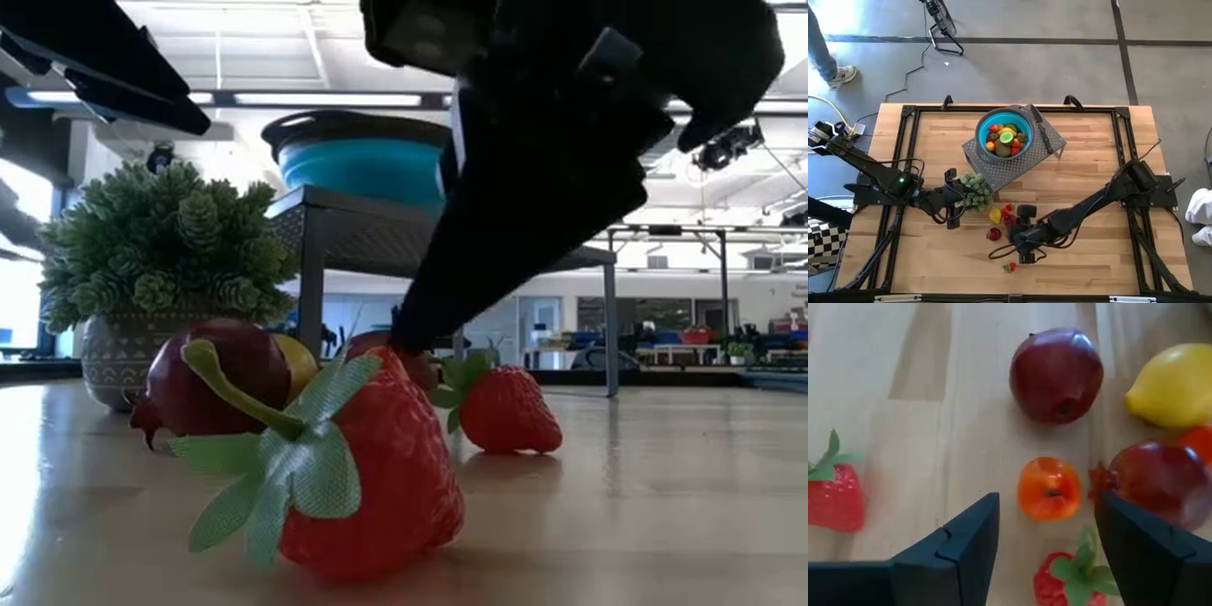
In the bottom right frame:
Determine the left-right offset of the dark red round fruit at [1165, 485] from the fingertips. (in cm) A rough figure will do. Just the number. Count right as positive.
4

Determine the left-right offset of the yellow lemon at [1182, 384] from the fingertips. (in cm) A rough figure will do. Just the number. Use signs: + is right.
6

Advance the TCP 5cm along its approach direction: would it remain short of the yellow lemon at [1182, 384]? (yes/no)
No

